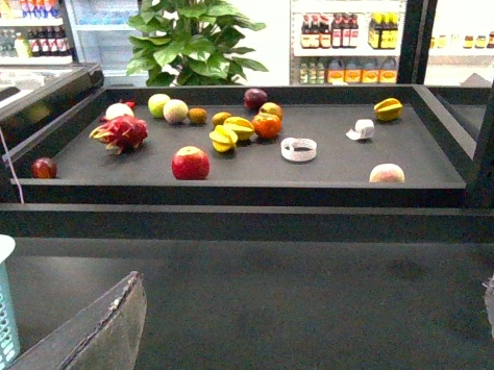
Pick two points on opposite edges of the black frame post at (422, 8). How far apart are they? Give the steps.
Actual size: about 11.2 cm
Opposite edges: (407, 6), (435, 10)
Size in pixels = sqrt((435 - 407)^2 + (10 - 6)^2) = 28 px
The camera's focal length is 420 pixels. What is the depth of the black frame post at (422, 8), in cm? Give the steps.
Distance from the camera = focal length * actual size / size in pixels = 420 * 11.2 / 28 = 168.0 cm
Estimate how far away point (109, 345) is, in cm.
8.3
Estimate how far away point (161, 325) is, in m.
0.657
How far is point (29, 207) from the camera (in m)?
0.849
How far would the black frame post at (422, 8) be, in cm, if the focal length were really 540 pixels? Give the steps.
Distance from the camera = focal length * actual size / size in pixels = 540 * 11.2 / 28 = 216.0 cm
